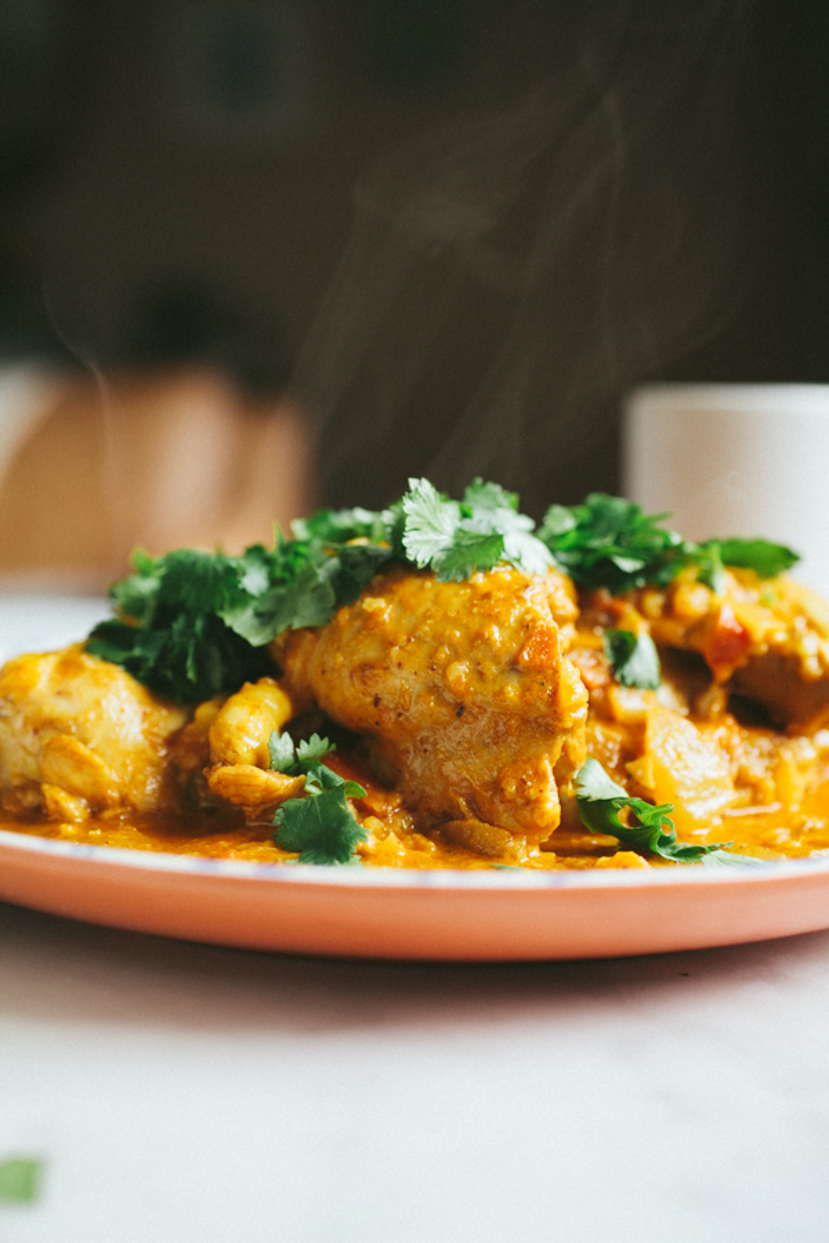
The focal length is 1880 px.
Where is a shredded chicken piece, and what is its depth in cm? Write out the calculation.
Location: (249, 724)
Edge pixels: (218, 763), (278, 682)
Apparent size = √((278 - 218)² + (763 - 682)²) = 101 px
Physical size ≈ 2.4 cm
Depth = focal length · physical size / apparent size = 1880 · 2.4 / 101 = 44.7 cm
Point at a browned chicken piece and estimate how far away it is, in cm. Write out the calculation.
Location: (455, 696)
Edge pixels: (341, 608), (557, 790)
Apparent size = √((557 - 341)² + (790 - 608)²) = 282 px
Physical size ≈ 6.7 cm
Depth = focal length · physical size / apparent size = 1880 · 6.7 / 282 = 44.7 cm
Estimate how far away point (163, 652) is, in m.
0.493
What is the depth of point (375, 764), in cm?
47.0
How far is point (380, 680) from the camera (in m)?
0.452
